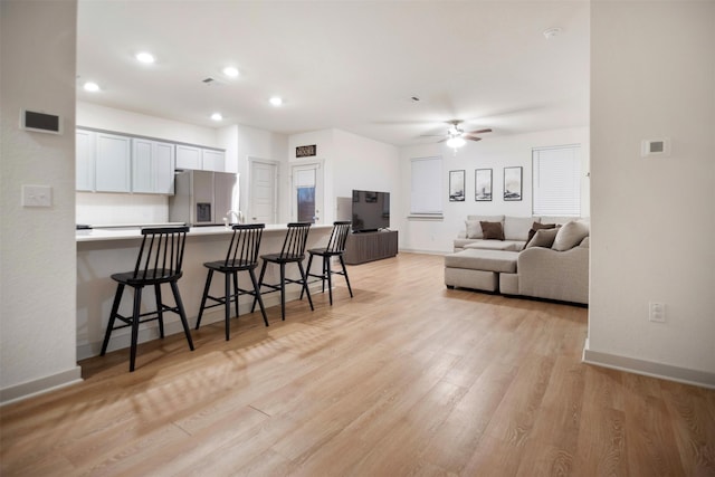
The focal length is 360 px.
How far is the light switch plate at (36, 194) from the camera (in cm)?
209.2
